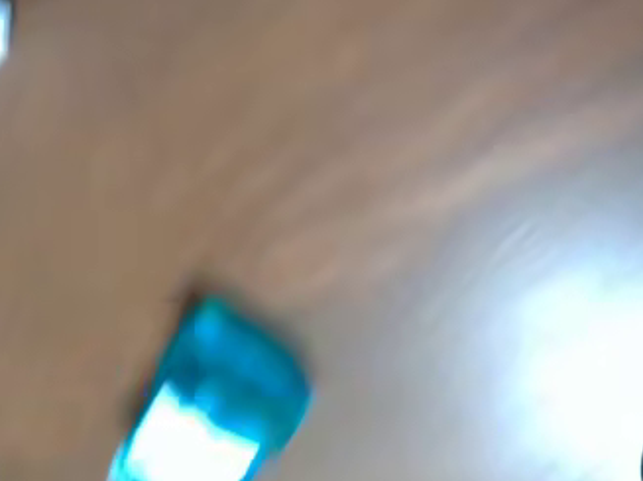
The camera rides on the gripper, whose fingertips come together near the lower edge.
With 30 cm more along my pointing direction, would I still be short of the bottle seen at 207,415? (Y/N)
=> N.
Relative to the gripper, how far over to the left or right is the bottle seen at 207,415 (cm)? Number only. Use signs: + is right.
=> -4.5
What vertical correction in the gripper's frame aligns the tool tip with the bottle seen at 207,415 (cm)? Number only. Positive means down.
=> 13.2
